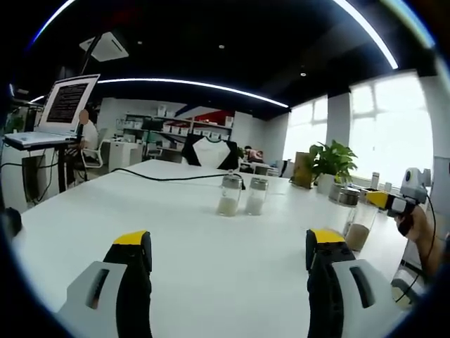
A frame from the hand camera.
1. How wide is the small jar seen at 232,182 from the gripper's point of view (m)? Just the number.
0.041
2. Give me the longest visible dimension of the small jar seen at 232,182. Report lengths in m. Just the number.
0.095
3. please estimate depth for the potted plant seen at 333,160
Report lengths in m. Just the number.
0.793
